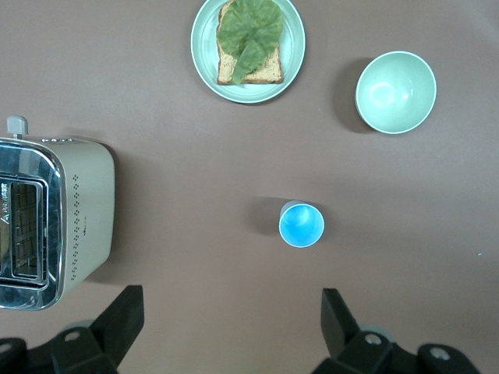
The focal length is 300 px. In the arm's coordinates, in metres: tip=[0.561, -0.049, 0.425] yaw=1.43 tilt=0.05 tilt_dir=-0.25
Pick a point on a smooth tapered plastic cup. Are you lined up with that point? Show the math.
Smooth tapered plastic cup: pixel (302, 221)
Spot straight below the gripper: (247, 192)
Gap right in the image ≈ 0.103 m
Gap up in the image ≈ -0.056 m
Image right, in the arm's axes = (cos(yaw), sin(yaw)) = (cos(1.43), sin(1.43)) = (0.140, 0.990)
Image up, in the arm's axes = (-sin(yaw), cos(yaw)) = (-0.990, 0.140)
Move = gap right * image right + gap up * image up = 0.103 * (0.140, 0.990) + (-0.056) * (-0.990, 0.140) = (0.070, 0.094) m
New position = tip + move = (0.561, -0.049) + (0.070, 0.094) = (0.631, 0.045) m
Distance to move = sqrt(0.070^2 + 0.094^2) = 0.117 m
Lined up (within 0.02 m)? 0.117 >= 0.02, so no
